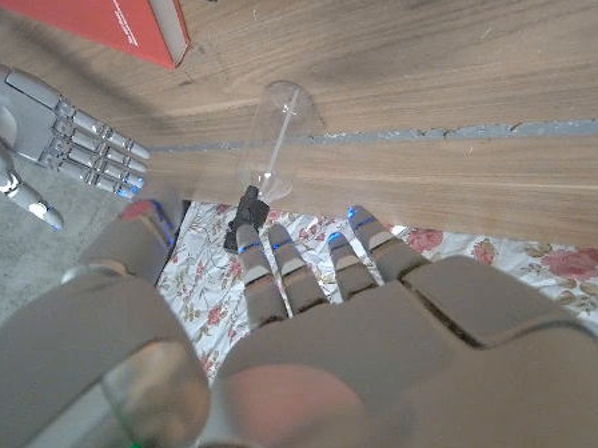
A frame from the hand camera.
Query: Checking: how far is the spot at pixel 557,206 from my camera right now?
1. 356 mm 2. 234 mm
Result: 1.
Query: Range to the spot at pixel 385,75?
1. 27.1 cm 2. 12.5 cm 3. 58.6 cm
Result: 1.
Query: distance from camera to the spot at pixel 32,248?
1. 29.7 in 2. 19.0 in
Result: 1.
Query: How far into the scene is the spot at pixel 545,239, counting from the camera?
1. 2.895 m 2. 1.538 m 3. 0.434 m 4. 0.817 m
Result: 3.
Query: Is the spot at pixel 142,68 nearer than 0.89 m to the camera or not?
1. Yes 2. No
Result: 1.
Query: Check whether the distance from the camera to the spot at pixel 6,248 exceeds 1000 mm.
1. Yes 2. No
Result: 2.
